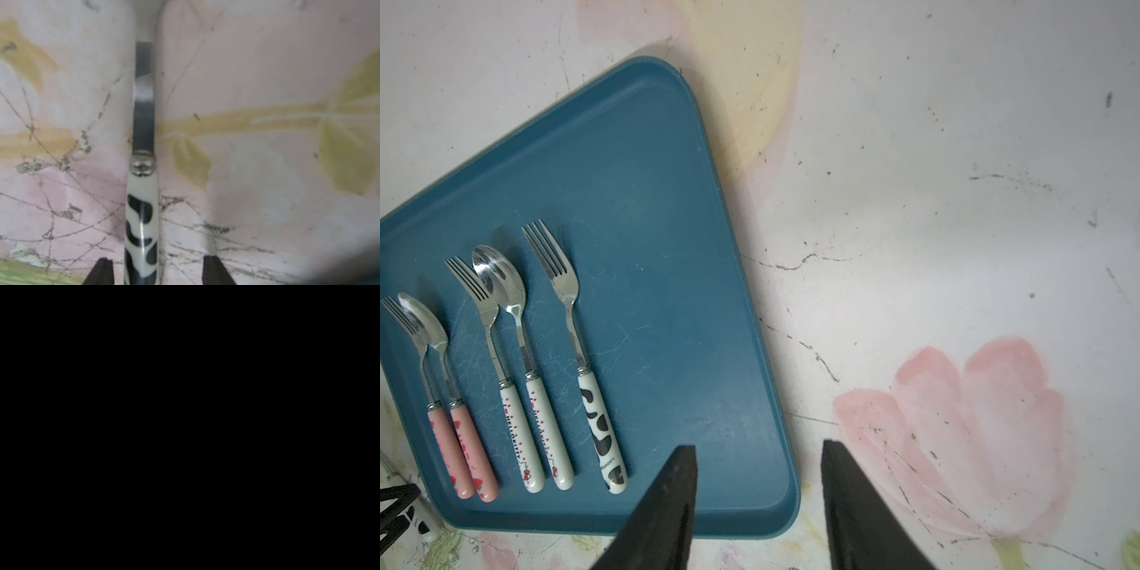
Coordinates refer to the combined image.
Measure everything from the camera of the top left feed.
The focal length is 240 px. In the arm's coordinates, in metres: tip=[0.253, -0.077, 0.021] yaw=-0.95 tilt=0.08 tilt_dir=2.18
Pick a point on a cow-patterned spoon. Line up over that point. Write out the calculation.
Cow-patterned spoon: pixel (141, 223)
Going straight down, the gripper lands at: (158, 271)
Error right in the image ≈ -0.005 m
Error up in the image ≈ 0.027 m
Image right, in the arm's axes = (cos(yaw), sin(yaw)) = (cos(-0.95), sin(-0.95)) = (0.582, -0.813)
Image up, in the arm's axes = (-sin(yaw), cos(yaw)) = (0.813, 0.582)
Move = error right × image right + error up × image up = -0.005 × (0.582, -0.813) + 0.027 × (0.813, 0.582) = (0.019, 0.020) m
Target = tip + move = (0.253, -0.077) + (0.019, 0.020) = (0.272, -0.057) m
Length of the move = √(0.019² + 0.020²) = 0.028 m
Lined up already (within 0.02 m)? 0.028 ≥ 0.02, so no
